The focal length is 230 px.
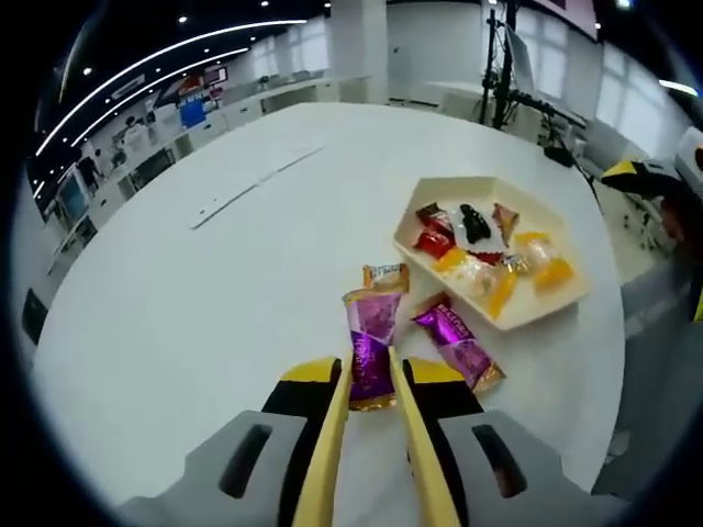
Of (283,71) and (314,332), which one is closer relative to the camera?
(314,332)

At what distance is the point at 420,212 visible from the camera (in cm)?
24.0

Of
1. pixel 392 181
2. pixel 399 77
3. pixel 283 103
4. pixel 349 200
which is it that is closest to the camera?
pixel 349 200

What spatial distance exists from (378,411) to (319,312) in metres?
0.094

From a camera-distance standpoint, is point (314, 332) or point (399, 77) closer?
point (314, 332)

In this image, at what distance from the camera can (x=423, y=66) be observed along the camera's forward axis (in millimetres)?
3121

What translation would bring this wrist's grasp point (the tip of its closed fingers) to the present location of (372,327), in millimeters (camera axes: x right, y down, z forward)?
(5, -8, 19)

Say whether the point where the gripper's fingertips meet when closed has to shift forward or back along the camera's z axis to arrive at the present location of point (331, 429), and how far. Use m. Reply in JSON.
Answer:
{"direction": "back", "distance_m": 0.069}

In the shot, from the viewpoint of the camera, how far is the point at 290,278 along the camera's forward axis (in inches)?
8.40

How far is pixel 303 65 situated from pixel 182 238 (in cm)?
528.7

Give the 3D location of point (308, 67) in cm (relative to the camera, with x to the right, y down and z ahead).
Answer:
(-126.6, -401.6, 347.1)

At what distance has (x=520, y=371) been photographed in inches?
5.48

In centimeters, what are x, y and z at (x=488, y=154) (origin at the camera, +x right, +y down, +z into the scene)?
(25.1, -22.2, 40.5)

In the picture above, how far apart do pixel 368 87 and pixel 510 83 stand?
11.727 feet

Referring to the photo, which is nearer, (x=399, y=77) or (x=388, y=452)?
(x=388, y=452)

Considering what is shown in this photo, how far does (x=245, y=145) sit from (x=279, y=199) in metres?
0.386

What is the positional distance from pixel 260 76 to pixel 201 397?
19.958ft

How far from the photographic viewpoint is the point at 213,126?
58.70 inches

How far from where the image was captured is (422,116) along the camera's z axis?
23.50 inches

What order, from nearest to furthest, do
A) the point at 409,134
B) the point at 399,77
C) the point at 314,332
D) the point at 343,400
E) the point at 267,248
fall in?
the point at 343,400
the point at 314,332
the point at 267,248
the point at 409,134
the point at 399,77

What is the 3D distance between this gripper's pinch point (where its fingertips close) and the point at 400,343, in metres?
0.052

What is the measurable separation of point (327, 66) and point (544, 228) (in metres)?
4.843

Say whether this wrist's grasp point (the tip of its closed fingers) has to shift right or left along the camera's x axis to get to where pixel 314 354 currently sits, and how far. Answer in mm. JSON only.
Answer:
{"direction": "left", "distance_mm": 39}

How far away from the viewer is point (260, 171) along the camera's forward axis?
38.1 cm

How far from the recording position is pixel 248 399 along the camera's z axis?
0.449 ft

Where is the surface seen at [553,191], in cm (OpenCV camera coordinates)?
(33.9, -12.6, 31.4)

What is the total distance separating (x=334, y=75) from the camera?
3.293 metres
